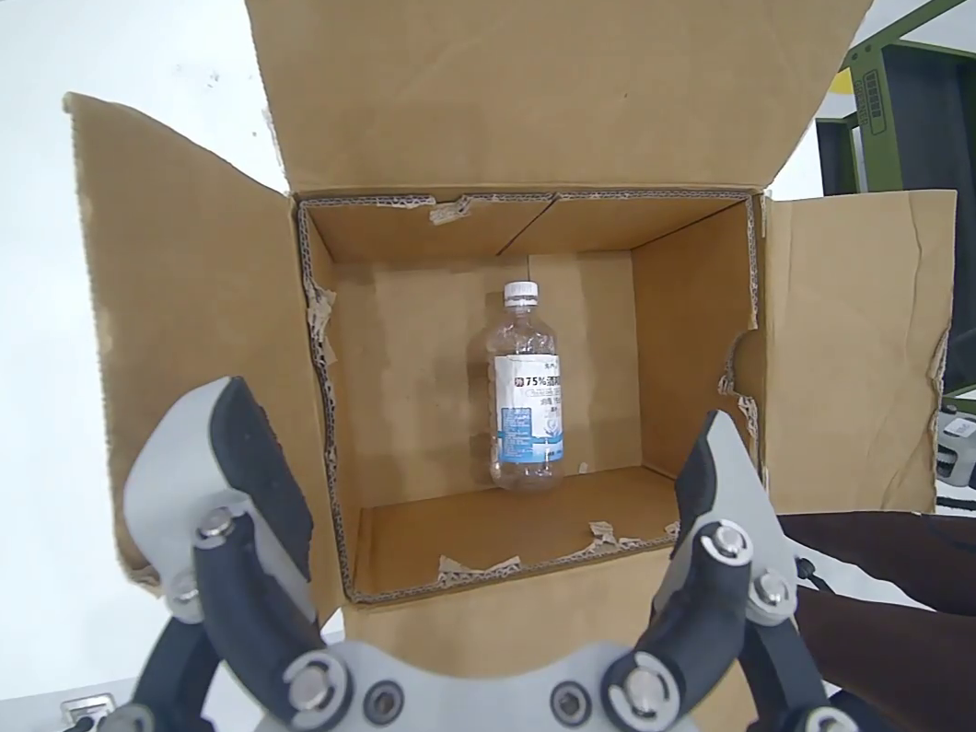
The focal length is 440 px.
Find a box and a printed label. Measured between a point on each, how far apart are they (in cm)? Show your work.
Box: at (499, 93), depth ≈ 20.9 cm
Printed label: at (528, 387), depth ≈ 36.8 cm
Gap in the image plane ≈ 14.3 cm
Depth gap = 36.8 - 20.9 = 15.9 cm
Total distance = √(gap in the image plane² + depth gap²) = √(14.3² + 15.9²) = 21.4 cm
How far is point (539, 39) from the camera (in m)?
0.192
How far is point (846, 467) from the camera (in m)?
0.308
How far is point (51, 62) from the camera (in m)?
0.321
